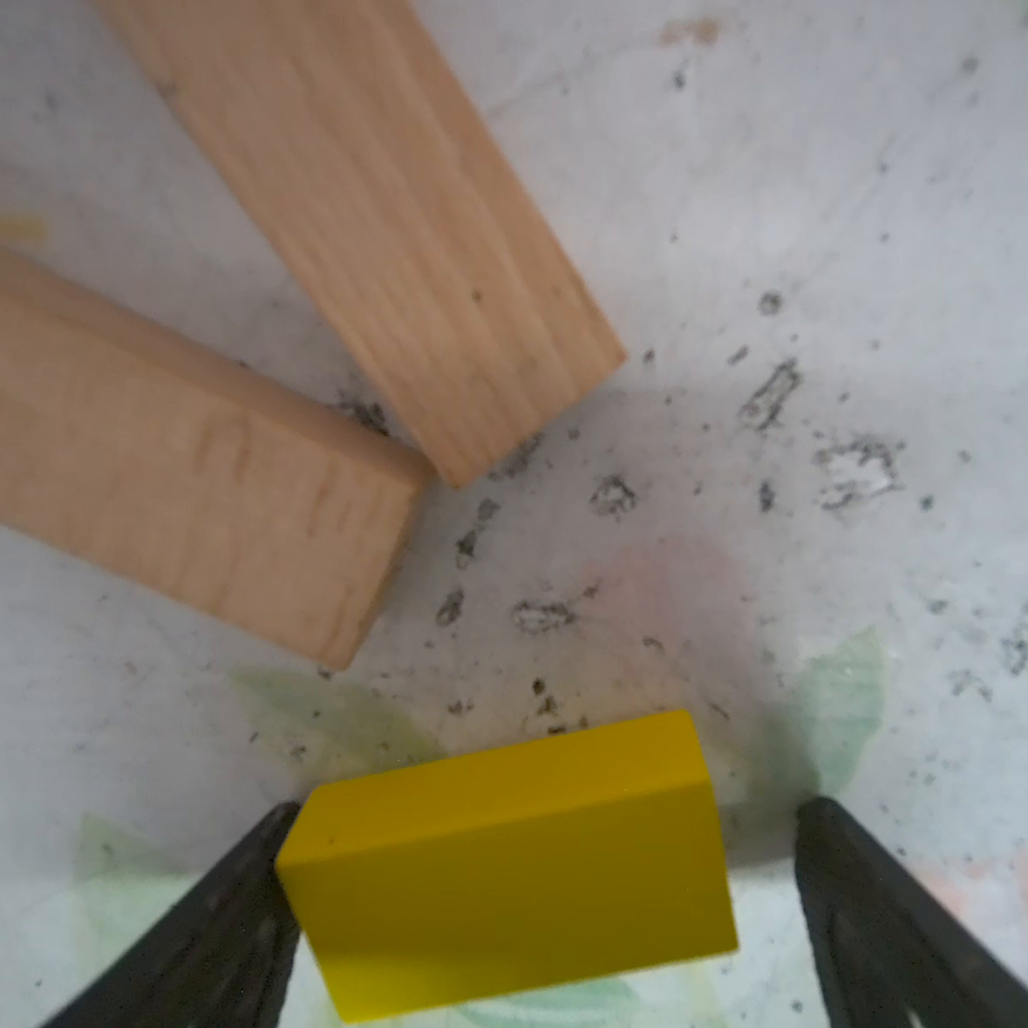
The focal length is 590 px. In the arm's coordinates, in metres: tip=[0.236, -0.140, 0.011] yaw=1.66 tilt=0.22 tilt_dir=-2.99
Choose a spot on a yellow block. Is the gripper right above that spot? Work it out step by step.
Yellow block: at (507, 870)
Going straight down, the gripper lands at: (553, 844)
Offset right in the image ≈ -0.005 m
Offset up in the image ≈ 0.008 m (measured in the arm's xy plane; from this camera angle, the point appears below the landing spot)
Image right, in the arm's axes = (cos(yaw), sin(yaw)) = (cos(1.66), sin(1.66)) = (-0.089, 0.996)
Image up, in the arm's axes = (-sin(yaw), cos(yaw)) = (-0.996, -0.089)
Move = offset right * image right + offset up * image up = -0.005 * (-0.089, 0.996) + 0.008 * (-0.996, -0.089) = (-0.008, -0.006) m
Goal = tip + move = (0.236, -0.140) + (-0.008, -0.006) = (0.228, -0.146) m
Length of the move = sqrt((-0.008)^2 + (-0.006)^2) = 0.010 m
Lined up (within 0.02 m)? 0.010 < 0.02, so yes
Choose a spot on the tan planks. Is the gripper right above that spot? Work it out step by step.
Tan planks: at (58, 408)
Going straight down, the gripper lands at: (553, 844)
Offset right in the image ≈ -0.053 m
Offset up in the image ≈ 0.066 m
Image right, in the arm's axes = (cos(yaw), sin(yaw)) = (cos(1.66), sin(1.66)) = (-0.089, 0.996)
Image up, in the arm's axes = (-sin(yaw), cos(yaw)) = (-0.996, -0.089)
Move = offset right * image right + offset up * image up = -0.053 * (-0.089, 0.996) + 0.066 * (-0.996, -0.089) = (-0.061, -0.059) m
Goal = tip + move = (0.236, -0.140) + (-0.061, -0.059) = (0.175, -0.199) m
Length of the move = sqrt((-0.061)^2 + (-0.059)^2) = 0.085 m
Lined up (within 0.02 m)? 0.085 >= 0.02, so no
